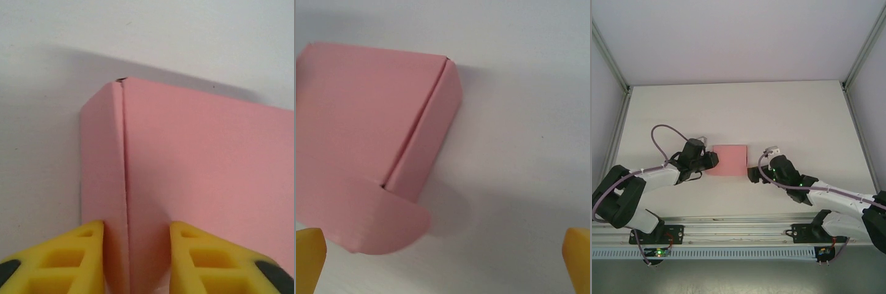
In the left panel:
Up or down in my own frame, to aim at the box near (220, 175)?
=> up
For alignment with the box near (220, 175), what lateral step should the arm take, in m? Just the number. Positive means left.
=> -0.034
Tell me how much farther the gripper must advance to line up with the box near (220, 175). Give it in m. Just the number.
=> 0.022
